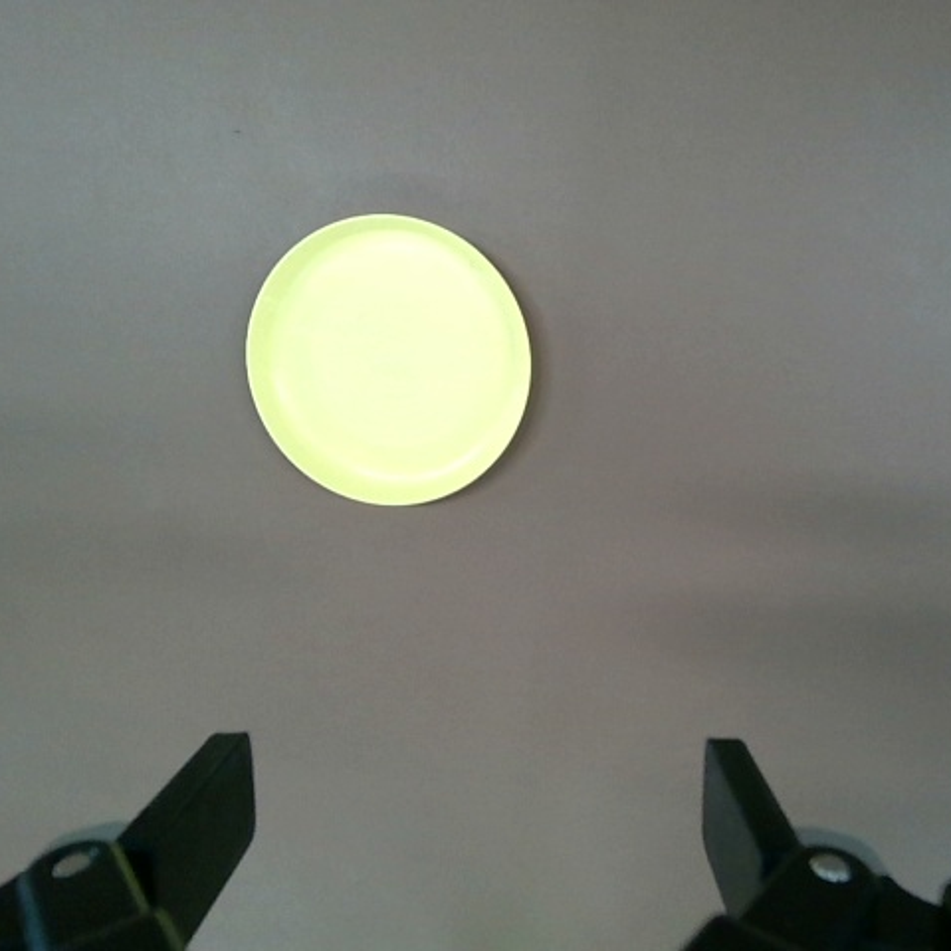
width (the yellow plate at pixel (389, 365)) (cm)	19
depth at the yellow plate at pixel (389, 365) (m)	0.51
